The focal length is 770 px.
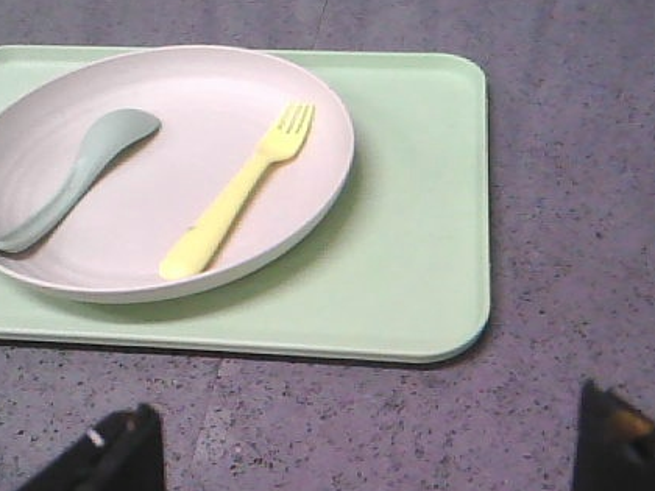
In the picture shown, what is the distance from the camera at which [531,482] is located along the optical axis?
1.036 ft

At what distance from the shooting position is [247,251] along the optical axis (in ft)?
1.368

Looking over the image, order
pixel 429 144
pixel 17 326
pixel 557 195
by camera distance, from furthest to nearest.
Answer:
1. pixel 429 144
2. pixel 557 195
3. pixel 17 326

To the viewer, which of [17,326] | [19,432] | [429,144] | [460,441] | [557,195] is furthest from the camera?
[429,144]

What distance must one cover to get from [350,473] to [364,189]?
0.182m

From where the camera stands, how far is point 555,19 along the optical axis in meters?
0.590

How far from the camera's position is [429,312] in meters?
0.381

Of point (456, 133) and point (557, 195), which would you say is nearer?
point (557, 195)

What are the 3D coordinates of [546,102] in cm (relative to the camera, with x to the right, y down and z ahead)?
(14.6, -9.6, 51.0)

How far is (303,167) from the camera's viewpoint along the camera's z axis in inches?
18.12

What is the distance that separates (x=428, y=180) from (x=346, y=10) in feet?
0.763

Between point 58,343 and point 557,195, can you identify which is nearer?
point 58,343

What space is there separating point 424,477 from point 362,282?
11.3 cm

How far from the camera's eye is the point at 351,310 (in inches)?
15.18

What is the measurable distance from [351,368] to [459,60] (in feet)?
0.863

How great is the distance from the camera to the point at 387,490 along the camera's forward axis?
1.043 feet

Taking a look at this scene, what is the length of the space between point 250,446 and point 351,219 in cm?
14.9

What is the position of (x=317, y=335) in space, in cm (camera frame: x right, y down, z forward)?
(-0.5, 4.4, 37.6)

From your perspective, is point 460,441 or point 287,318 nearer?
point 460,441

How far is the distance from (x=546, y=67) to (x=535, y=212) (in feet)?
0.516

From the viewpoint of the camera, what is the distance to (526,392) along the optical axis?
347mm

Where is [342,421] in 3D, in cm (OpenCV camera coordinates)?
(0.7, 7.9, 34.3)

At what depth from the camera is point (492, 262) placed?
0.406 m
